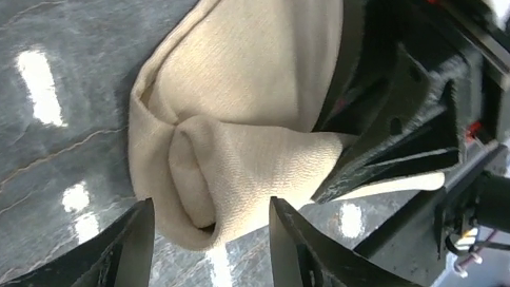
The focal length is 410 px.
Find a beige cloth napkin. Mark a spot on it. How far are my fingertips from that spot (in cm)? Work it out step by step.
Where the fingertips would meet: pixel (211, 209), depth ≈ 14.9 cm
Beige cloth napkin: pixel (227, 98), depth ≈ 20.8 cm
Forward = object depth - fingertip depth = 20.8 - 14.9 = 5.9 cm
Right of the fingertips ≈ 0.7 cm
Down from the fingertips ≈ -4.8 cm
Total distance = √(forward² + right² + down²) = √(5.9² + 0.7² + (-4.8)²) = 7.6 cm
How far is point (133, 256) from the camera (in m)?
0.110
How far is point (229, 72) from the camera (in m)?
0.205
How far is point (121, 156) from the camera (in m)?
0.176
